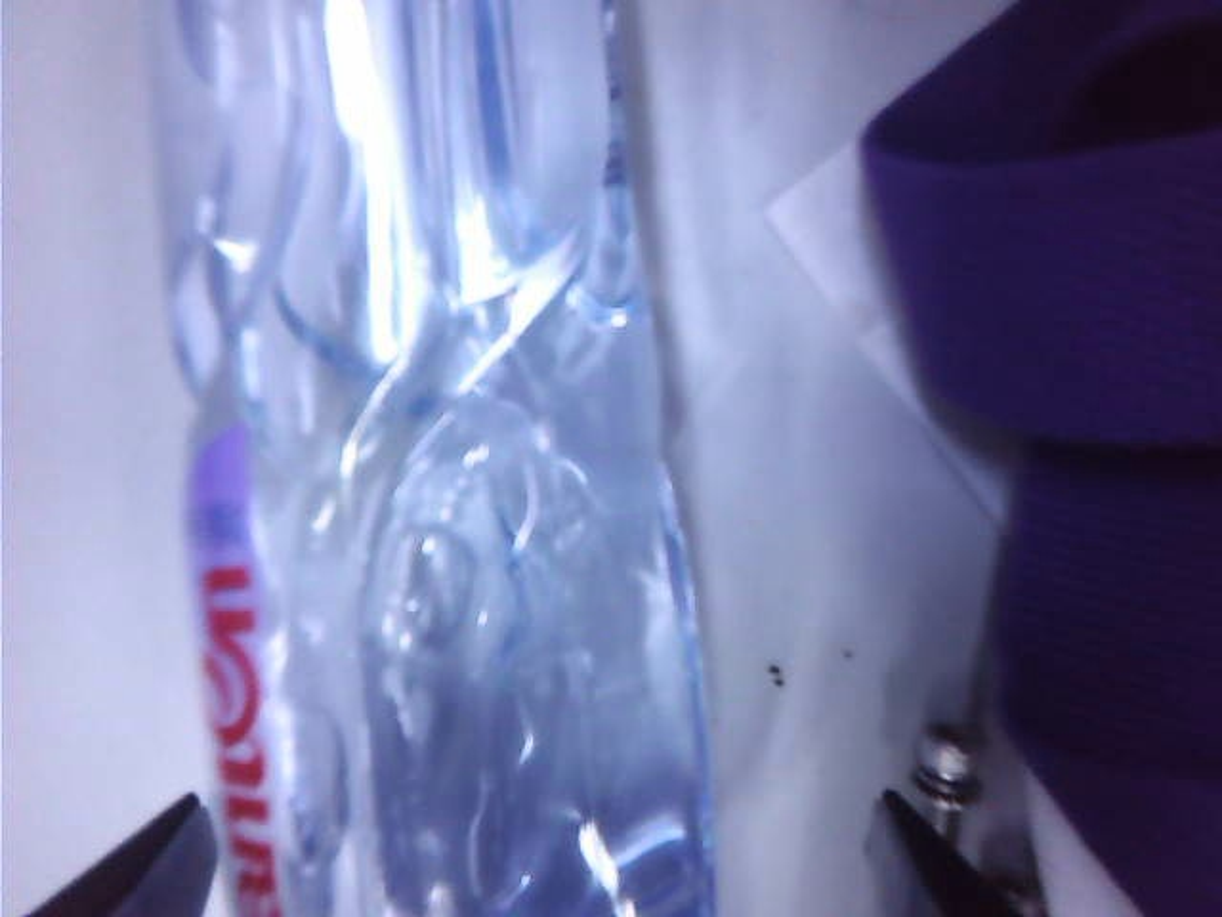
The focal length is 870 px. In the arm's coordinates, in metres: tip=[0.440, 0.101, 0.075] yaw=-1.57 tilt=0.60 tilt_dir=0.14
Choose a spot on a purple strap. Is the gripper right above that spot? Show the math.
Purple strap: at (1087, 383)
Where the gripper would land: (592, 704)
Gap right in the picture ≈ 0.060 m
Gap up in the picture ≈ 0.046 m
Picture right, in the arm's axes = (cos(yaw), sin(yaw)) = (cos(-1.57), sin(-1.57)) = (0.001, -1.000)
Picture up, in the arm's axes = (-sin(yaw), cos(yaw)) = (1.000, 0.001)
Move = gap right × picture right + gap up × picture up = 0.060 × (0.001, -1.000) + 0.046 × (1.000, 0.001) = (0.046, -0.060) m
Target = tip + move = (0.440, 0.101) + (0.046, -0.060) = (0.486, 0.041) m
Length of the move = √(0.046² + (-0.060)²) = 0.076 m
Lined up (within 0.02 m)? 0.076 ≥ 0.02, so no
